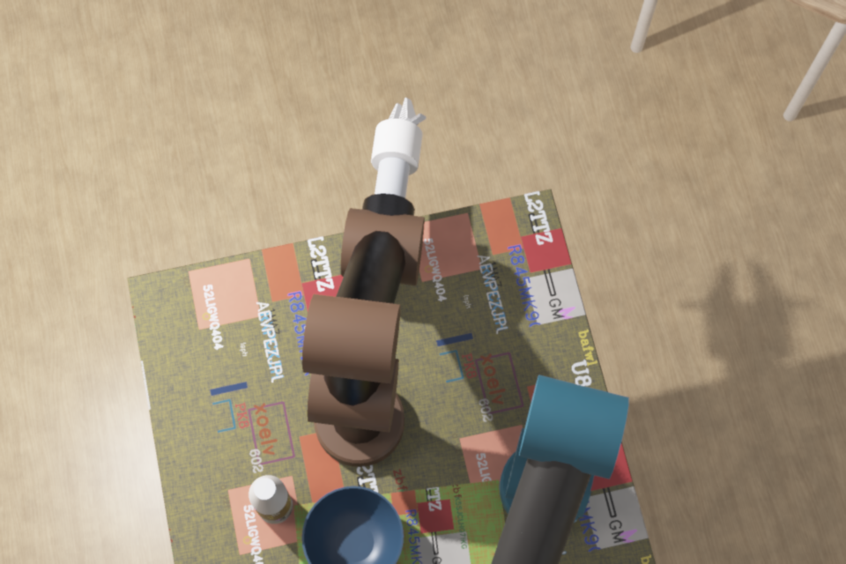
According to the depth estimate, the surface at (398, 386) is 7 ft from the camera.
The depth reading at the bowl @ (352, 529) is 7 ft.
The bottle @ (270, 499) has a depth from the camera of 6 ft.
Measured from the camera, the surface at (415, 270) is 6 ft away.
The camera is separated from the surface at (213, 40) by 10 ft.
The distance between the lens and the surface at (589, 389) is 5 ft.
